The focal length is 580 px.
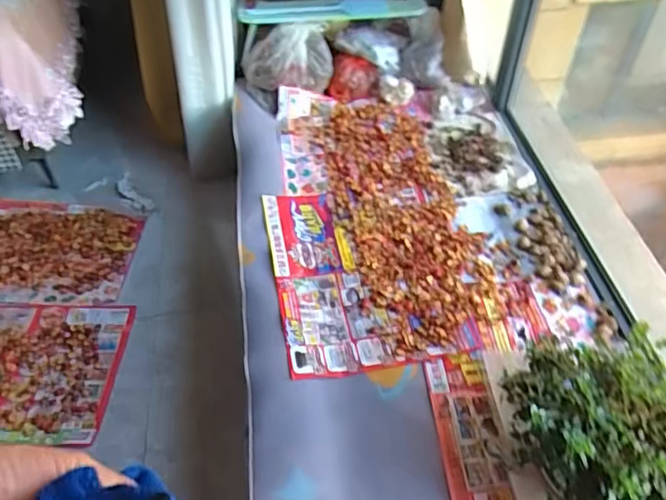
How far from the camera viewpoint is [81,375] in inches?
62.57

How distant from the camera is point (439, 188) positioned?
5.243ft

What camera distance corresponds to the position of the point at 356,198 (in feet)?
5.155

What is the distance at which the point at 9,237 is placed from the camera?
2.007 m

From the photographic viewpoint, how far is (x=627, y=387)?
0.966 m

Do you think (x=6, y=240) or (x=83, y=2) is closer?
(x=6, y=240)

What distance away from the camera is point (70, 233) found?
6.532 feet

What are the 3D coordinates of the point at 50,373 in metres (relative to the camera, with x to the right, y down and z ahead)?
(-0.774, 0.338, 1.592)

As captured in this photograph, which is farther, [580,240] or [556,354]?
[580,240]

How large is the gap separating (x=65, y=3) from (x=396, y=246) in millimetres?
1887

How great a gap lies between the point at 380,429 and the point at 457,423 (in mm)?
153

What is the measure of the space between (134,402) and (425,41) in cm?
135.7

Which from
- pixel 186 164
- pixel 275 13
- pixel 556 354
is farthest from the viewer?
pixel 186 164

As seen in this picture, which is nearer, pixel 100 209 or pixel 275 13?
pixel 275 13

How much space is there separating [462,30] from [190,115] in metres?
0.989

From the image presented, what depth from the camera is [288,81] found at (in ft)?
6.139

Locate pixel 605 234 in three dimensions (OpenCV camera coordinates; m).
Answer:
(0.689, -0.039, 1.473)

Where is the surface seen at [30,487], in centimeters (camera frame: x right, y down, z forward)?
(-17.1, 13.4, 32.9)

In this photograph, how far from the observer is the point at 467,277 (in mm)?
1381

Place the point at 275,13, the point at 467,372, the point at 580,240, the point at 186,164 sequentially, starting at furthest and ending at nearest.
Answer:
the point at 186,164
the point at 275,13
the point at 580,240
the point at 467,372

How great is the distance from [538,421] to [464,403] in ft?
0.816

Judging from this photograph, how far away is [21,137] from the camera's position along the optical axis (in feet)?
6.104

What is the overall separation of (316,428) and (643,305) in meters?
0.819
